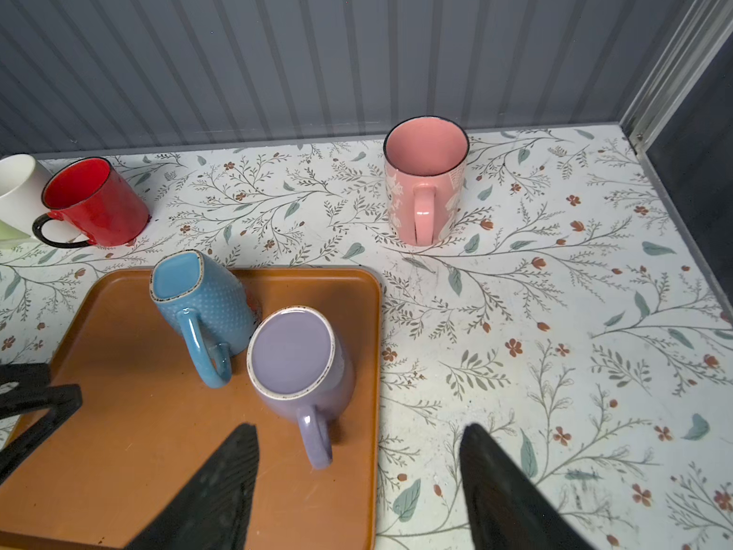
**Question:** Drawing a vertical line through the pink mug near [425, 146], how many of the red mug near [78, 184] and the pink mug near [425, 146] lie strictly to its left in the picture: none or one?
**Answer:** One

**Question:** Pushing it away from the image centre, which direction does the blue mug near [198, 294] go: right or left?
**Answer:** Left

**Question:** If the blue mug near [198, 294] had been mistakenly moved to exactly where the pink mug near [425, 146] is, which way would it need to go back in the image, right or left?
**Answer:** Left

